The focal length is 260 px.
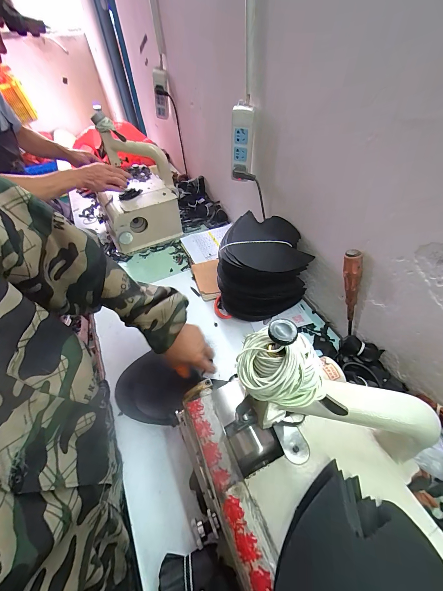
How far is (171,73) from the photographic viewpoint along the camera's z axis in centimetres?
82.9

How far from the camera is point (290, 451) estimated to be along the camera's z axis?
340 mm

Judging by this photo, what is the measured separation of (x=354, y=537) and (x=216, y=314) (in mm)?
473

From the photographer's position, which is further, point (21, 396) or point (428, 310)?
point (428, 310)

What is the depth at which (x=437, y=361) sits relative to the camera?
423mm

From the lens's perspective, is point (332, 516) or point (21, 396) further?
point (332, 516)

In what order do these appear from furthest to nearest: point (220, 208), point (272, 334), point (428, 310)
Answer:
point (220, 208) → point (428, 310) → point (272, 334)

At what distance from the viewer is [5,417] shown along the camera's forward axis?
0.23 meters

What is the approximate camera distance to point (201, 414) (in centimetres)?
37.7

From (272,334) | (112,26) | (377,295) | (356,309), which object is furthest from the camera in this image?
(112,26)

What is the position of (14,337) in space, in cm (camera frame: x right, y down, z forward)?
(-19.8, 4.0, 24.5)

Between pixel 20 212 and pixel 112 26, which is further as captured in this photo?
pixel 112 26

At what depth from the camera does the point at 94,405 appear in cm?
30.7

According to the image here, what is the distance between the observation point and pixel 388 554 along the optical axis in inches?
10.21

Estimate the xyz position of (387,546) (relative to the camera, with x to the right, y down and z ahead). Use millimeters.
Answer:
(172, 259, 264)

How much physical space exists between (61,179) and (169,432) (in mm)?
755

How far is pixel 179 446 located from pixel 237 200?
3.542ft

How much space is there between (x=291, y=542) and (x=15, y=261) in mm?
421

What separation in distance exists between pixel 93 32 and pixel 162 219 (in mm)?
2130

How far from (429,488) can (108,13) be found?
9.070ft

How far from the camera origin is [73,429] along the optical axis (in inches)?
11.27

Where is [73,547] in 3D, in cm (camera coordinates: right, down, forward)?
(-14.7, 24.9, 25.3)

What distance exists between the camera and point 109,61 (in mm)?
1952
